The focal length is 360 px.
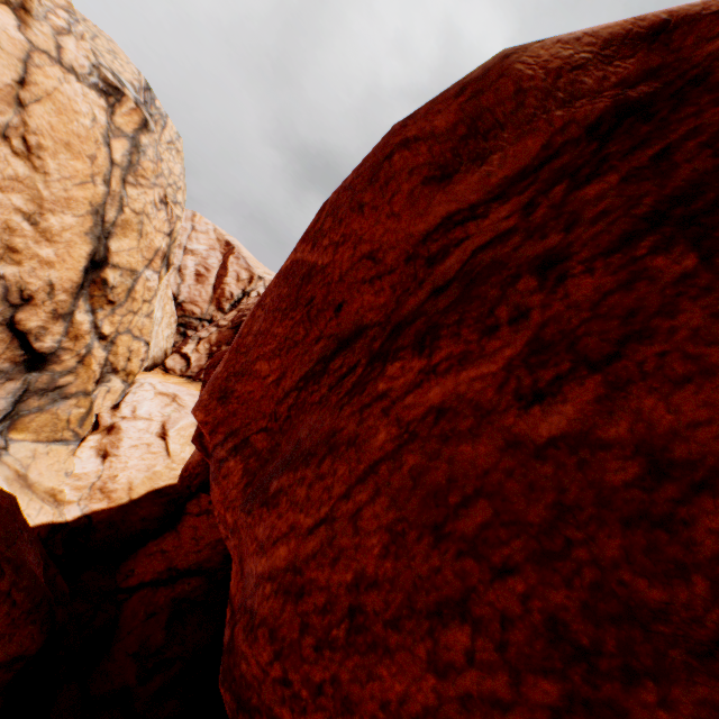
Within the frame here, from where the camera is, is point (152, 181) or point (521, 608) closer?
point (521, 608)

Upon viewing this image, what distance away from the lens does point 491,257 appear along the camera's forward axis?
93.4 inches

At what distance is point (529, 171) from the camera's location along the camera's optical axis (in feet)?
8.70

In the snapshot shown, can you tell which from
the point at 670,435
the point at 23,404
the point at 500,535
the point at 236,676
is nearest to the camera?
the point at 670,435

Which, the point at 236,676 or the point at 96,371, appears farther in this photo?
the point at 96,371

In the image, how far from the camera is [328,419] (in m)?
2.74

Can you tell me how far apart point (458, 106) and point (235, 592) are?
435 centimetres

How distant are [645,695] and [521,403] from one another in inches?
44.4

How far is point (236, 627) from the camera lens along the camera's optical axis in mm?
2734

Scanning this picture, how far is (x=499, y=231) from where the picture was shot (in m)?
2.44

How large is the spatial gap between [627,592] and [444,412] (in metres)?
1.10

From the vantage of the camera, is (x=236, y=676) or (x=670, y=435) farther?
(x=236, y=676)

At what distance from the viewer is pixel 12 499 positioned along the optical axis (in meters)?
5.54

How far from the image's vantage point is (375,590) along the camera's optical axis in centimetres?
193

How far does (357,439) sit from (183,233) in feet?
145

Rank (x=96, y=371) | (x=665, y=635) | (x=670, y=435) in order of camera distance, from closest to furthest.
(x=665, y=635) < (x=670, y=435) < (x=96, y=371)

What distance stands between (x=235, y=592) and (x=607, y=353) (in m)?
3.26

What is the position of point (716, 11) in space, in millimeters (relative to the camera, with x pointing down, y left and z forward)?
(-2531, -2597, 2617)

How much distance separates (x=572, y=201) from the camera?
2.27 metres

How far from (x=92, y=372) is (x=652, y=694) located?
23.0 m

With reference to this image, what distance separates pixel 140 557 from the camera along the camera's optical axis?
683 inches

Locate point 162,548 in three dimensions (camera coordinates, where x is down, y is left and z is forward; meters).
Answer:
(9.30, 9.68, 17.66)

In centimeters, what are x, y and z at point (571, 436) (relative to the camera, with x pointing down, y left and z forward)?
(35, -97, 164)
